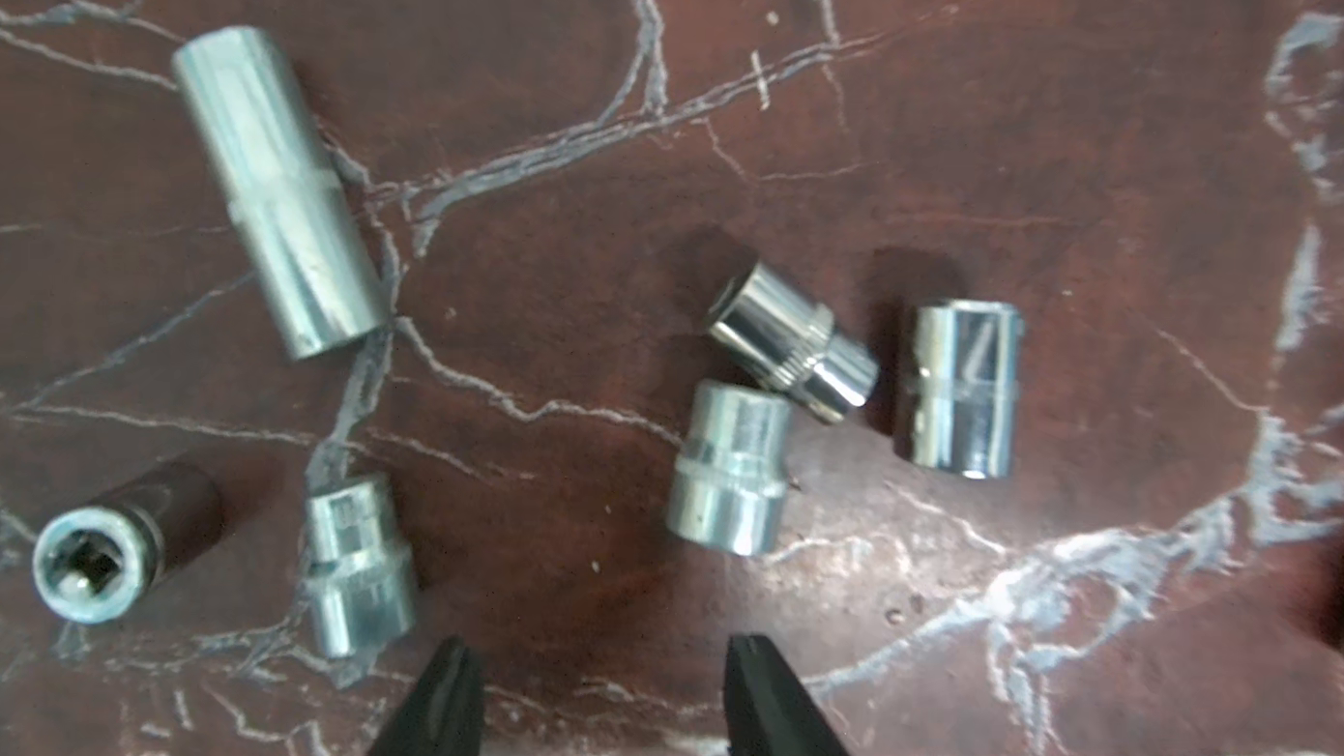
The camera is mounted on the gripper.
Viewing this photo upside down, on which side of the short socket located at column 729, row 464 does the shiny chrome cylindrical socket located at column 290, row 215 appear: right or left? right
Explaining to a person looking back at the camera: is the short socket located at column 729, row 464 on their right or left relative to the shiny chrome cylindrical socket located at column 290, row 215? left
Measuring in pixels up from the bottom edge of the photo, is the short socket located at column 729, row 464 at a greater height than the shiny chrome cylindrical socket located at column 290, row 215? no
